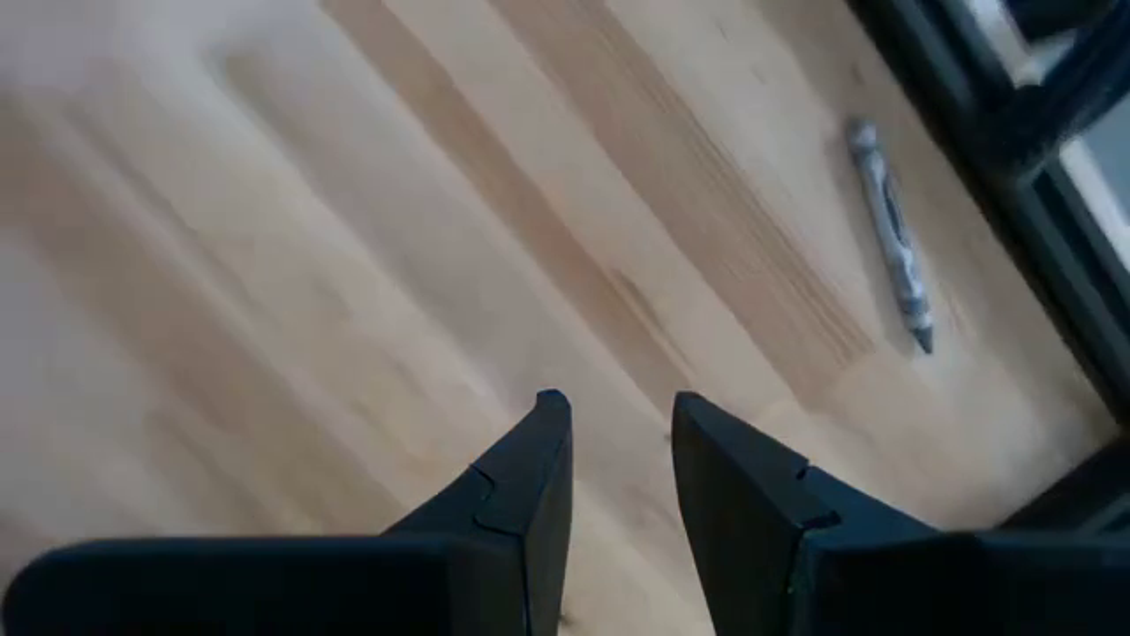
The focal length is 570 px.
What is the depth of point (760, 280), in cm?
21.5
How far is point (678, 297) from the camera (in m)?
0.215
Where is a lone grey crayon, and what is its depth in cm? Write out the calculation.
Position in the image: (890, 230)
Edge pixels: (857, 119), (928, 352)
Size in pixels = √((928 − 857)² + (352 − 119)²) = 244 px
Real size ≈ 9.4 cm
Depth = focal length × real size / size in pixels = 570 × 9.4 / 244 = 22.0 cm
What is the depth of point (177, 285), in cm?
20.4
